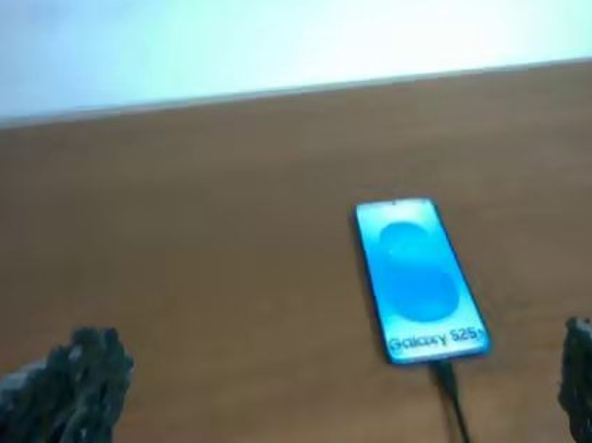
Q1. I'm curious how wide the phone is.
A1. About 7.5 cm

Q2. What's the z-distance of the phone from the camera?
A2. About 33.9 cm

